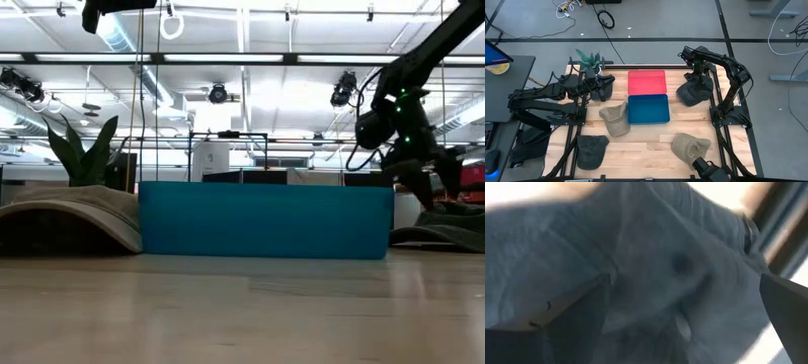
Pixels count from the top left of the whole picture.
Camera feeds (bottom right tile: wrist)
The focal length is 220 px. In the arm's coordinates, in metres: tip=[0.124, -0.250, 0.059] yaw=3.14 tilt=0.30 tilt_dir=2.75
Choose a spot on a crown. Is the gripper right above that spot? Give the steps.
Crown: pixel (684, 281)
Where the gripper would land: (658, 232)
Gap right in the image: about 0.019 m
Gap up in the image: about -0.043 m
Image right, in the arm's axes = (cos(yaw), sin(yaw)) = (cos(3.14), sin(3.14)) = (-1.000, 0.002)
Image up, in the arm's axes = (-sin(yaw), cos(yaw)) = (-0.002, -1.000)
Move = gap right * image right + gap up * image up = 0.019 * (-1.000, 0.002) + (-0.043) * (-0.002, -1.000) = (-0.019, 0.043) m
Goal = tip + move = (0.124, -0.250) + (-0.019, 0.043) = (0.105, -0.207) m
Distance to move = sqrt((-0.019)^2 + 0.043^2) = 0.047 m
Lined up (within 0.02 m)? 0.047 >= 0.02, so no
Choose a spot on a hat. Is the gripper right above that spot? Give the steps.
Hat: pixel (656, 250)
Where the gripper would land: (658, 232)
Gap right in the image: about -0.002 m
Gap up in the image: about -0.015 m
Image right, in the arm's axes = (cos(yaw), sin(yaw)) = (cos(3.14), sin(3.14)) = (-1.000, 0.002)
Image up, in the arm's axes = (-sin(yaw), cos(yaw)) = (-0.002, -1.000)
Move = gap right * image right + gap up * image up = -0.002 * (-1.000, 0.002) + (-0.015) * (-0.002, -1.000) = (0.002, 0.015) m
Goal = tip + move = (0.124, -0.250) + (0.002, 0.015) = (0.126, -0.235) m
Distance to move = sqrt(0.002^2 + 0.015^2) = 0.015 m
Lined up (within 0.02 m)? 0.015 < 0.02, so yes
